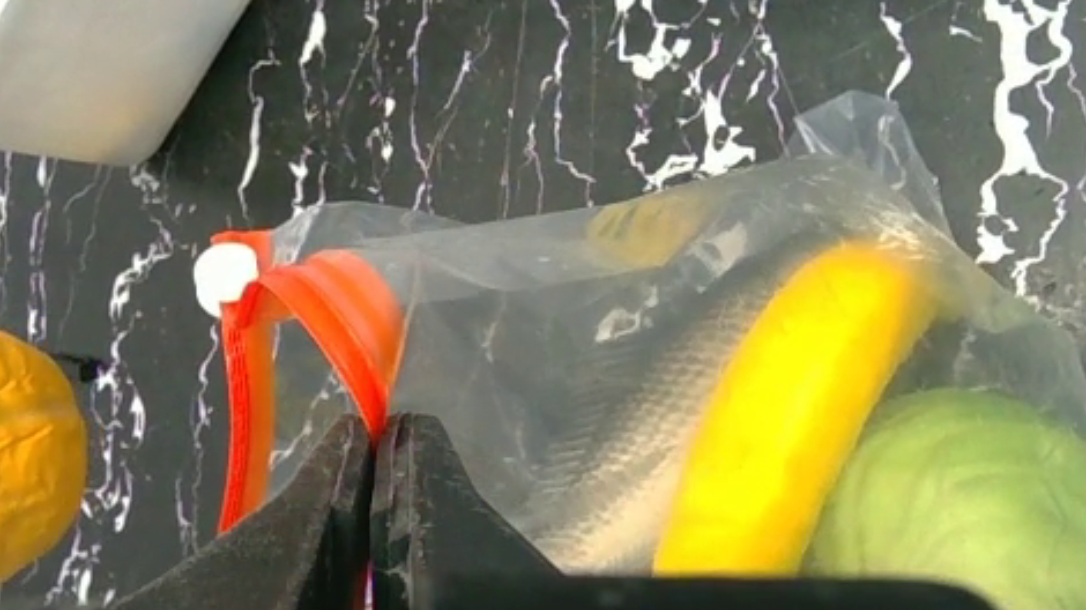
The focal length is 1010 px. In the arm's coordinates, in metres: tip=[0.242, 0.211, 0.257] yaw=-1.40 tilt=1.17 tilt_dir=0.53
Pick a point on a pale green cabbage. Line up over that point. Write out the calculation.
Pale green cabbage: pixel (985, 504)
Where the gripper would land: (724, 453)
Error right in the image: about 0.053 m
Error up in the image: about -0.013 m
Image right, in the arm's axes = (cos(yaw), sin(yaw)) = (cos(-1.40), sin(-1.40)) = (0.170, -0.985)
Image up, in the arm's axes = (-sin(yaw), cos(yaw)) = (0.985, 0.170)
Move = error right * image right + error up * image up = 0.053 * (0.170, -0.985) + (-0.013) * (0.985, 0.170) = (-0.004, -0.054) m
Goal = tip + move = (0.242, 0.211) + (-0.004, -0.054) = (0.238, 0.157) m
Length of the move = sqrt((-0.004)^2 + (-0.054)^2) = 0.054 m
Already lined up (within 0.02 m)? 0.054 >= 0.02, so no
